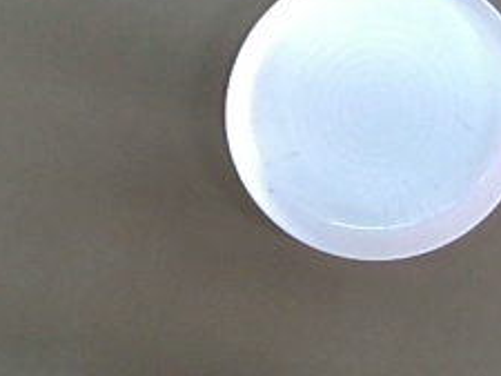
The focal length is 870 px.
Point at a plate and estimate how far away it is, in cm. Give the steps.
Pixel: (379, 103)
Endpoints: (271, 218), (487, 2)
Size in pixels = √((487 - 271)² + (218 - 2)²) = 305 px
Real size ≈ 18.5 cm
Depth = focal length · real size / size in pixels = 870 · 18.5 / 305 = 52.8 cm
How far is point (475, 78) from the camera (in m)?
0.53
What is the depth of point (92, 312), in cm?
56.4
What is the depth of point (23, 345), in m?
0.57
